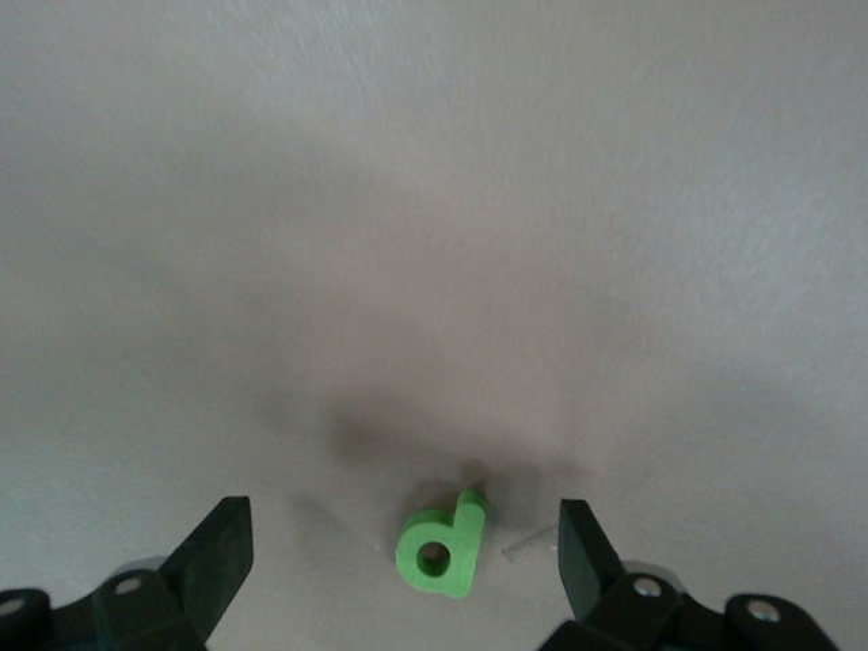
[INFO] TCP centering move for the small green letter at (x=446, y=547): right: 13 mm; down: 1 mm
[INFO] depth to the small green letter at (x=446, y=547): 156 mm
